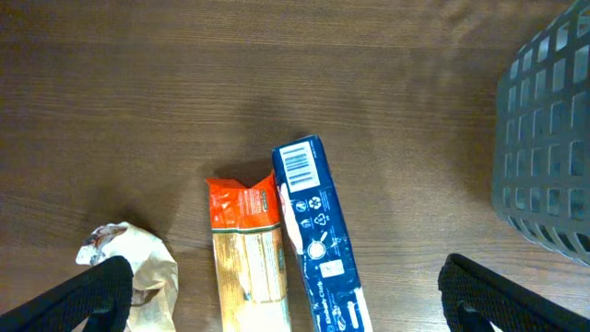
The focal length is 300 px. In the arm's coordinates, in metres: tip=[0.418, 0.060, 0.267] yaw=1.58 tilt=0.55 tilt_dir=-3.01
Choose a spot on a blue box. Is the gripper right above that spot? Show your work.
Blue box: at (314, 218)
Spot straight below the gripper: (309, 219)
Offset right in the image ~ 0.005 m
Offset up in the image ~ 0.001 m
Image right, in the arm's axes = (cos(yaw), sin(yaw)) = (cos(1.58), sin(1.58)) = (-0.009, 1.000)
Image up, in the arm's axes = (-sin(yaw), cos(yaw)) = (-1.000, -0.009)
Move = offset right * image right + offset up * image up = 0.005 * (-0.009, 1.000) + 0.001 * (-1.000, -0.009) = (-0.001, 0.005) m
Target = tip + move = (0.418, 0.060) + (-0.001, 0.005) = (0.417, 0.065) m
Distance to move = sqrt((-0.001)**2 + 0.005**2) = 0.005 m
Lined up (within 0.02 m)? 0.005 < 0.02, so yes
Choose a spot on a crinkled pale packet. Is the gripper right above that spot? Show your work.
Crinkled pale packet: at (115, 240)
Spot straight below the gripper: (309, 219)
Offset right in the image ~ -0.216 m
Offset up in the image ~ -0.029 m
Image right, in the arm's axes = (cos(yaw), sin(yaw)) = (cos(1.58), sin(1.58)) = (-0.009, 1.000)
Image up, in the arm's axes = (-sin(yaw), cos(yaw)) = (-1.000, -0.009)
Move = offset right * image right + offset up * image up = -0.216 * (-0.009, 1.000) + (-0.029) * (-1.000, -0.009) = (0.031, -0.216) m
Target = tip + move = (0.418, 0.060) + (0.031, -0.216) = (0.449, -0.156) m
Distance to move = sqrt(0.031**2 + (-0.216)**2) = 0.218 m
Lined up (within 0.02 m)? 0.218 >= 0.02, so no
